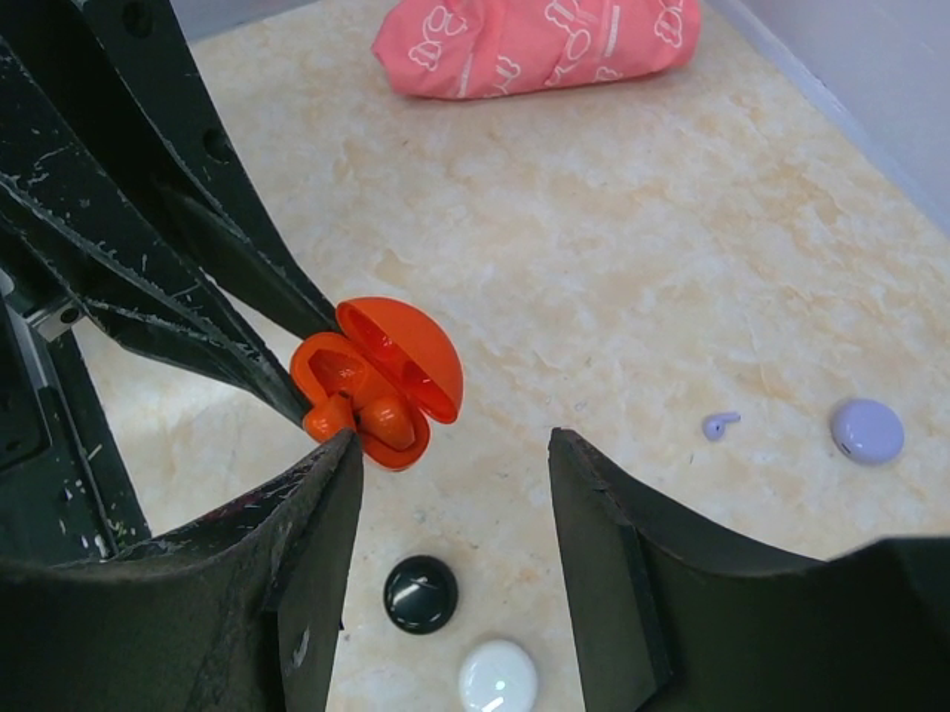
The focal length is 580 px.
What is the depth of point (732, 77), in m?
0.590
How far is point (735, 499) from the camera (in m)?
0.426
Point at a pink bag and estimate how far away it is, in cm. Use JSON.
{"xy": [533, 42], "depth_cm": 51.4}
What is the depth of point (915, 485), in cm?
43.7
